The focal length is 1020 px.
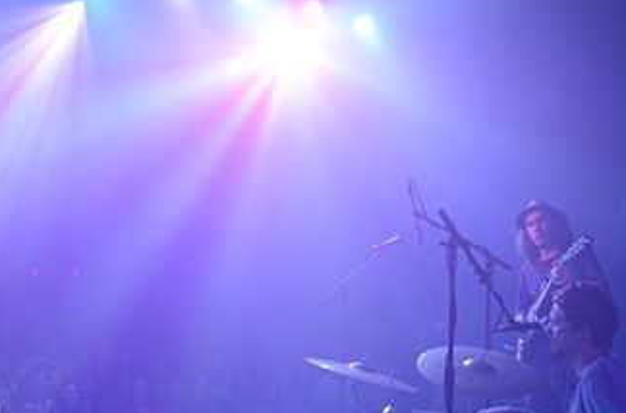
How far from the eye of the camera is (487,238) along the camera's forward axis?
13.6m

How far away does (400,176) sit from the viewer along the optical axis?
13979 mm

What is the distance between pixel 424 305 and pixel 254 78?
387 centimetres

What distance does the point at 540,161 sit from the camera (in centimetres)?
1302

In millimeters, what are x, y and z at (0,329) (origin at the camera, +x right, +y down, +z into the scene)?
(-4879, 1912, 15696)

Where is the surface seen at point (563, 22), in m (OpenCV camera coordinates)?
(2.87, -2.11, 12.07)

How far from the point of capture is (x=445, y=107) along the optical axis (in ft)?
43.6

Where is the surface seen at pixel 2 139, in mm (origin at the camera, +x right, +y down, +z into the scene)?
(-4701, -1010, 15421)

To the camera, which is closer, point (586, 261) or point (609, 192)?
point (586, 261)

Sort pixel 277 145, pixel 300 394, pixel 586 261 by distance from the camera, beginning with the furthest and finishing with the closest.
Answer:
1. pixel 277 145
2. pixel 300 394
3. pixel 586 261

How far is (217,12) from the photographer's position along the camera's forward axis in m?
12.3

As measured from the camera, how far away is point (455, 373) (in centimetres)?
445

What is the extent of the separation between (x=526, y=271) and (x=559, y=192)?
6956 millimetres

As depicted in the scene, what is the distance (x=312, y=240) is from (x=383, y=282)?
1.46 metres

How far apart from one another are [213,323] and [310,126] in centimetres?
365

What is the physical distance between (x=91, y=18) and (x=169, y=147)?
10.5ft

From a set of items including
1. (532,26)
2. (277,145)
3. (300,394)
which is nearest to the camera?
(300,394)

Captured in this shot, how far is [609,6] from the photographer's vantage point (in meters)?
11.7

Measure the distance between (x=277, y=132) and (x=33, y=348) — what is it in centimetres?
475

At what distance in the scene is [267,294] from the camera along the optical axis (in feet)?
51.3

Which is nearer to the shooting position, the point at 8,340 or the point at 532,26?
the point at 532,26

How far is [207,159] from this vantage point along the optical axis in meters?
15.4
